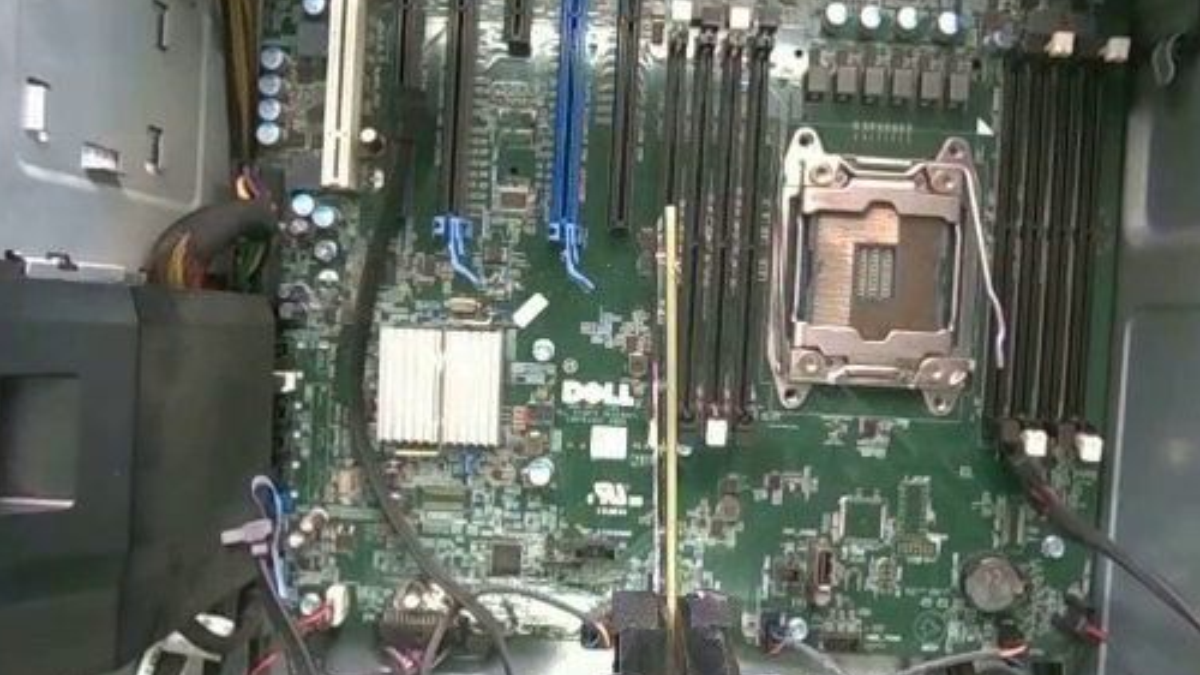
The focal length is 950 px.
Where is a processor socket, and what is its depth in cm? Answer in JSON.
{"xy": [874, 296], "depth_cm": 35.1}
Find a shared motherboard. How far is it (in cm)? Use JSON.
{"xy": [862, 80], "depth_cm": 34.8}
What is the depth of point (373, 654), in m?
0.357
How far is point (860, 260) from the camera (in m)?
0.351
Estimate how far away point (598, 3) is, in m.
0.350
